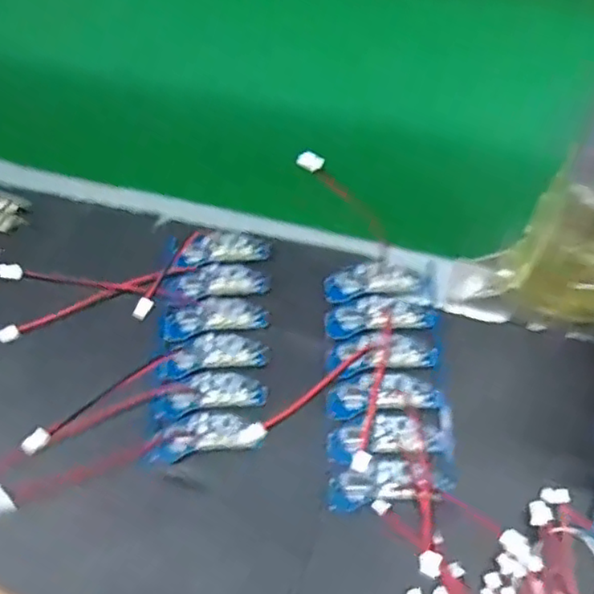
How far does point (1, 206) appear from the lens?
46.1 cm

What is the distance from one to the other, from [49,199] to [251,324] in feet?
0.600

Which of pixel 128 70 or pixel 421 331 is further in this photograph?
pixel 128 70

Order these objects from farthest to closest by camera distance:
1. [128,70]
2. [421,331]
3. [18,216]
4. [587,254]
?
[128,70]
[18,216]
[421,331]
[587,254]

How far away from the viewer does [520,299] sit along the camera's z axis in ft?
1.233

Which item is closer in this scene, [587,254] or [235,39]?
[587,254]

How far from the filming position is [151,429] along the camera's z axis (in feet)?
1.242

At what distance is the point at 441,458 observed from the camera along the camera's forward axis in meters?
0.359

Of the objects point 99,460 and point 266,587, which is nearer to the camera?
point 266,587

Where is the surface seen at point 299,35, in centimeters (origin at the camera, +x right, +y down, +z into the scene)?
(0.4, -35.3, 84.2)

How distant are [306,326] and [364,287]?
4.6 cm

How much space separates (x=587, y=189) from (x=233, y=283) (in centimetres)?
22.4

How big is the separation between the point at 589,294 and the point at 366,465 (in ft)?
0.520

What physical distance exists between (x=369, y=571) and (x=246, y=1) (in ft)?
2.388

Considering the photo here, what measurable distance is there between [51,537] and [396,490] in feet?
0.676

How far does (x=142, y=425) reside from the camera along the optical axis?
380 mm

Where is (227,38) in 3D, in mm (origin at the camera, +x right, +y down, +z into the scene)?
(-94, -350, 843)

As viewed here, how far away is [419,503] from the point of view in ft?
1.132

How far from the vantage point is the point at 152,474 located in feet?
1.194

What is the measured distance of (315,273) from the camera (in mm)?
431

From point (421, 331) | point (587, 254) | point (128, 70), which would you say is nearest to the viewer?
point (587, 254)

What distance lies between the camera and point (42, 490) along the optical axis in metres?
0.378

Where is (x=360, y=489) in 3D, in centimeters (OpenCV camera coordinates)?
(3.6, 10.7, 34.9)
